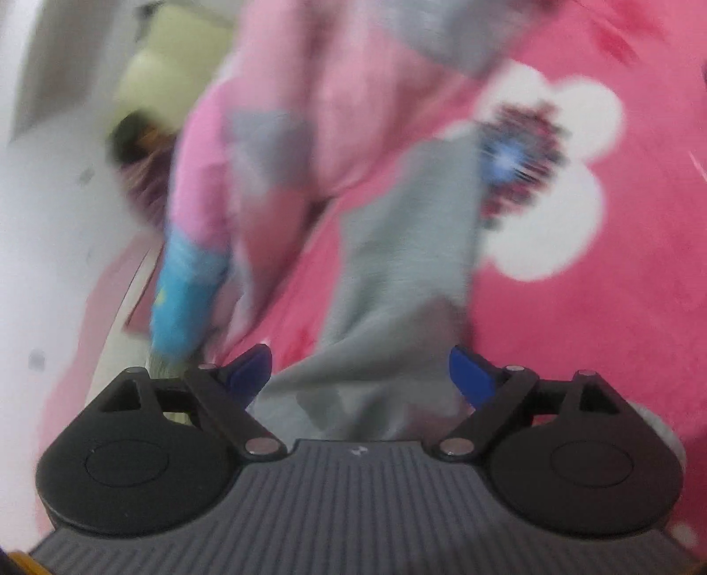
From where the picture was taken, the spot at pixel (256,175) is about 540 mm away.
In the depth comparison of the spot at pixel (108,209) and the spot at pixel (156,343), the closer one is the spot at pixel (156,343).
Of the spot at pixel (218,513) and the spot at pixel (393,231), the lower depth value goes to the spot at pixel (218,513).
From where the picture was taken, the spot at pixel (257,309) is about 664 mm away.
